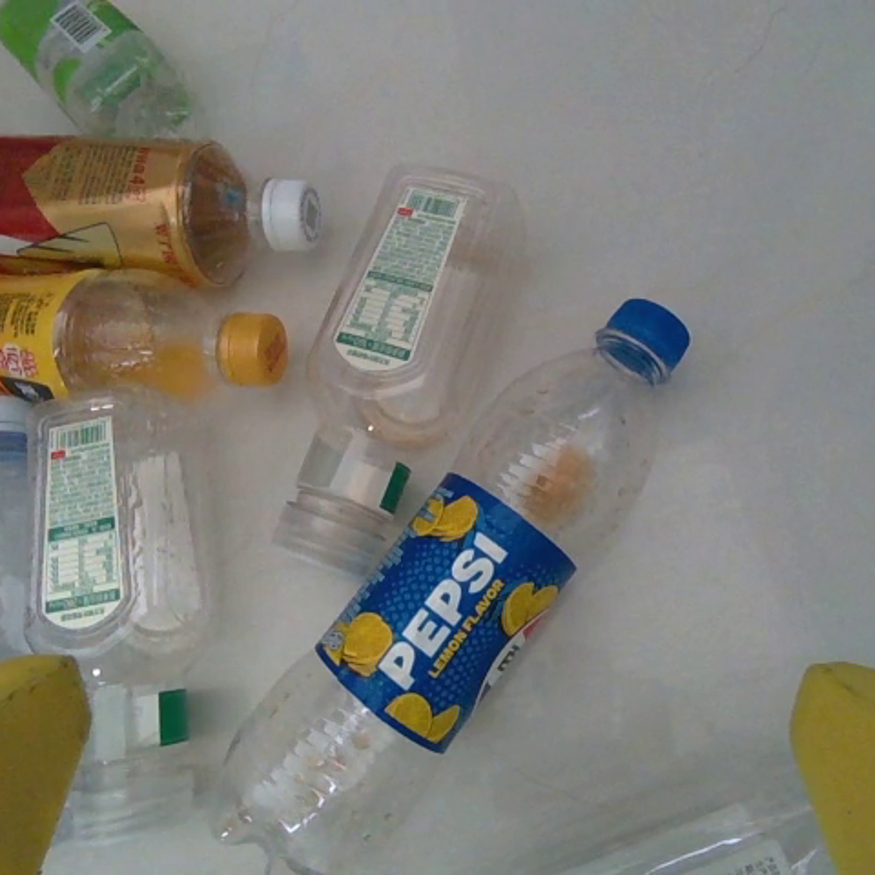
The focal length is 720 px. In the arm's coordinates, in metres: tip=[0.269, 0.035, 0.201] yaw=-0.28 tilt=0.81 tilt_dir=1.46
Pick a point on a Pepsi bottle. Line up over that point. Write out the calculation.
Pepsi bottle: at (460, 604)
Going straight down, the gripper lands at: (521, 688)
Gap right in the picture ≈ -0.015 m
Gap up in the picture ≈ 0.025 m
Picture right, in the arm's axes = (cos(yaw), sin(yaw)) = (cos(-0.28), sin(-0.28)) = (0.961, -0.276)
Picture up, in the arm's axes = (-sin(yaw), cos(yaw)) = (0.276, 0.961)
Move = gap right * picture right + gap up * picture up = -0.015 * (0.961, -0.276) + 0.025 * (0.276, 0.961) = (-0.008, 0.028) m
Goal = tip + move = (0.269, 0.035) + (-0.008, 0.028) = (0.261, 0.063) m
Length of the move = sqrt((-0.008)^2 + 0.028^2) = 0.029 m
Lined up to begin with (within 0.02 m)? 0.029 >= 0.02, so no
